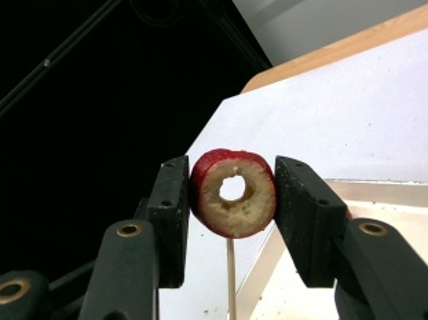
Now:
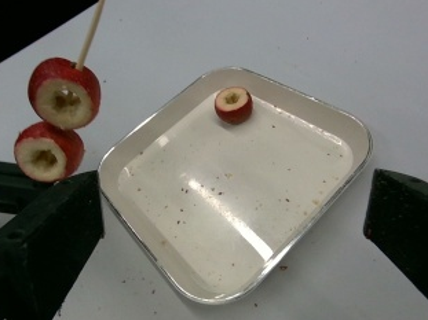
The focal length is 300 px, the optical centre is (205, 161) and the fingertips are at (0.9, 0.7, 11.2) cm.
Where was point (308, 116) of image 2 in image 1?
[416, 200]
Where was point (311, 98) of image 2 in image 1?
[409, 182]
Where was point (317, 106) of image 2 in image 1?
[420, 188]
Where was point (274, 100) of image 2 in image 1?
[369, 197]
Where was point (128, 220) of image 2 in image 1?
out of view
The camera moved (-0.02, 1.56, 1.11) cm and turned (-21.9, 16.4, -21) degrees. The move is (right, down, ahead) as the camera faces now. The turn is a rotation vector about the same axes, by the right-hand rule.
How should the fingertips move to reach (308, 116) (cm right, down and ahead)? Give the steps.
Match in image 1: (416, 200)
Lens distortion: small, but the shift is too small to rely on once the turn is undone
Depth by eye ≈ 21.6 cm
Right of the camera = (x - centre x) · depth / focal length = (308 - 205) · 21.6 / 300 = 7.4 cm
Down from the camera = (y - centre y) · depth / focal length = (116 - 161) · 21.6 / 300 = -3.2 cm
Offset = (right, down, depth) - fingertips = (7.4, -3.2, 21.6) - (0.9, 0.7, 11.2) = (6.5, -3.9, 10.4) cm
Is that point where the fingertips would close? no
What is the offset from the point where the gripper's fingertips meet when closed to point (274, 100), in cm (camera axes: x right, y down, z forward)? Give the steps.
Match in image 1: (369, 197)
Lens distortion: small
With the camera's turn undone = (369, 197) rotated by (21.9, -16.4, 21) degrees = (270, 121)
Parallax in y = 121 - 100 = 21 px
Pixels from centre = 121 - 161 = -40 px
Depth = (focal length · move down - pixels from centre · move ahead) / parallax = (300 · 1.56 - (-40) · 1.11) / 21 = (468 - (-44.4)) / 21 = 512.4 / 21 = 24.4 cm
Right of the camera = (x - centre x) · depth / focal length = (274 - 205) · 24.4 / 300 = 5.6 cm
Down from the camera = (y - centre y) · depth / focal length = (100 - 161) · 24.4 / 300 = -5.0 cm
Offset = (right, down, depth) - fingertips = (5.6, -5.0, 24.4) - (0.9, 0.7, 11.2) = (4.7, -5.7, 13.2) cm
Is that point where the fingertips would close? no
